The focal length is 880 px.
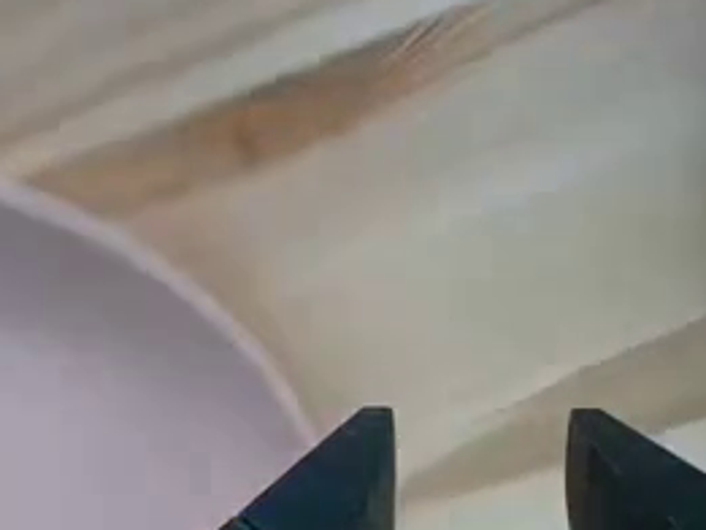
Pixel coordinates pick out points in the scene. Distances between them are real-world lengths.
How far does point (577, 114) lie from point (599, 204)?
0.87 inches

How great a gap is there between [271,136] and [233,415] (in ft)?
0.214

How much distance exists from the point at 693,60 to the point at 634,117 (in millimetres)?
18

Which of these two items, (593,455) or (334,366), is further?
(334,366)

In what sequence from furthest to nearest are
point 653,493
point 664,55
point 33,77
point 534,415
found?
point 534,415 > point 664,55 > point 33,77 > point 653,493

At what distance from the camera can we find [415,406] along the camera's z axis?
0.693ft

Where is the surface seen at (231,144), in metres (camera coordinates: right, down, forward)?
(-0.024, -0.025, 0.183)

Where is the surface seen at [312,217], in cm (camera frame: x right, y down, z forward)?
(-0.8, -1.0, 19.1)

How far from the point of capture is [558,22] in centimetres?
18.5

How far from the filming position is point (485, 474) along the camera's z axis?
0.222 metres

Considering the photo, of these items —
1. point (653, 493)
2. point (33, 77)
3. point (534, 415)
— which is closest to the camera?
point (653, 493)

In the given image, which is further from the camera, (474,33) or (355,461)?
(474,33)

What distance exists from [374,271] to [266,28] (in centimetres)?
5.7

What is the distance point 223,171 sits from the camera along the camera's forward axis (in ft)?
0.604

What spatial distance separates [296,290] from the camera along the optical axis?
19.6 cm

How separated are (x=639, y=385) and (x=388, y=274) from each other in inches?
2.98

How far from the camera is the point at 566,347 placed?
8.40 inches

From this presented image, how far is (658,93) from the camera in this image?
195 millimetres

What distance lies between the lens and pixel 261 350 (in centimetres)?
19.9

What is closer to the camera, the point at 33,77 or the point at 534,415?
the point at 33,77

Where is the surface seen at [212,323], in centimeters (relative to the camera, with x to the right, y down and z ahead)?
(-3.0, 1.3, 19.3)

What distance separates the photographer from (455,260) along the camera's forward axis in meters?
0.200

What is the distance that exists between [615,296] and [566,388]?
26 millimetres
